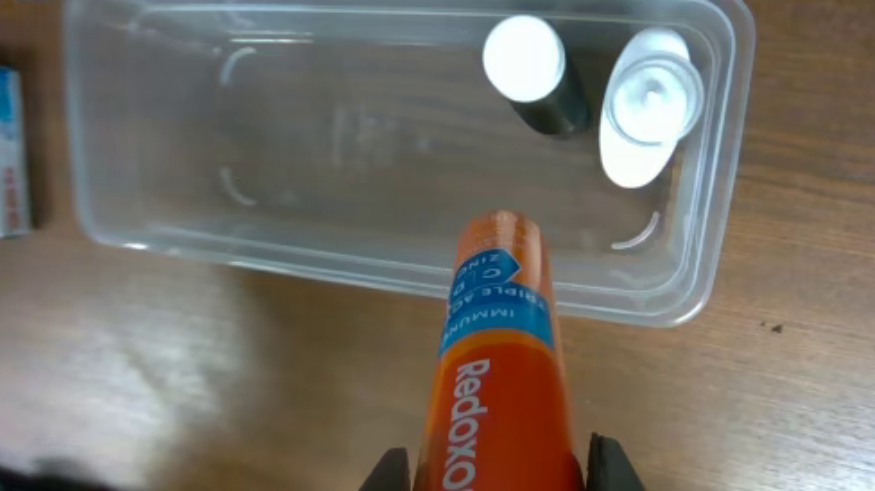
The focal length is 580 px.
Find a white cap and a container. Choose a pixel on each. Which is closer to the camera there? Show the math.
White cap: at (526, 56), depth ~ 21.9 cm
Container: at (298, 137), depth ~ 37.9 cm
Depths: 21.9 < 37.9
Closer to the camera: white cap
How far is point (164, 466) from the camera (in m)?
0.463
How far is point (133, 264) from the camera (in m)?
0.434
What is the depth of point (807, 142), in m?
0.302
